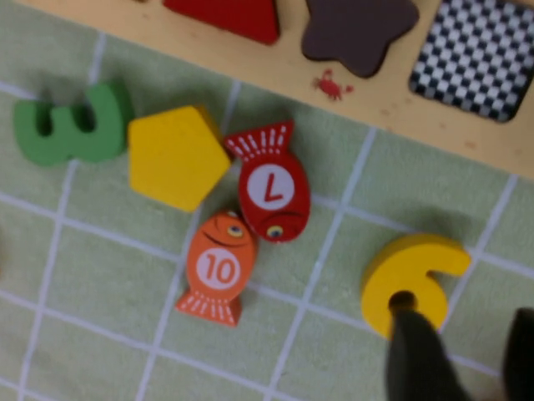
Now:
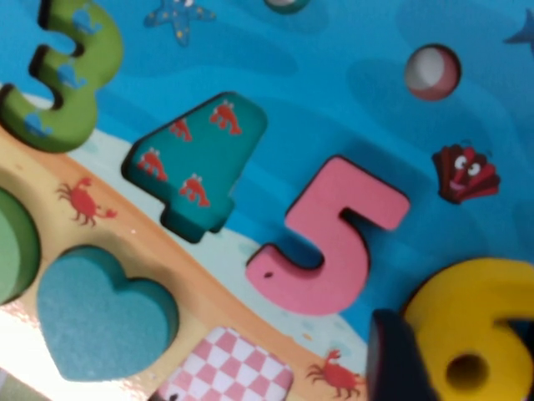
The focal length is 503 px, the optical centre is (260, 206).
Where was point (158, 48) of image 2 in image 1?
out of view
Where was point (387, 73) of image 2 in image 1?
out of view
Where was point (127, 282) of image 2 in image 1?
out of view
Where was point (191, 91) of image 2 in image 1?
out of view
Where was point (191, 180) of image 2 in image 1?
out of view
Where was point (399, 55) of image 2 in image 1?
out of view
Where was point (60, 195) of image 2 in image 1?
out of view
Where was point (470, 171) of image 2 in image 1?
out of view
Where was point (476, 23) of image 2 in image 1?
out of view
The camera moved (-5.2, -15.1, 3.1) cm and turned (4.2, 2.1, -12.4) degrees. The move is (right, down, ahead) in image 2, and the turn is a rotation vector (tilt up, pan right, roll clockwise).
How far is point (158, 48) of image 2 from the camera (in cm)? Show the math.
Same point in image 1: out of view, so can't triangulate
Depth ≈ 12.2 cm
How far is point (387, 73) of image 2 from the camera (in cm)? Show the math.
Same point in image 1: out of view, so can't triangulate
Depth ≈ 11.6 cm
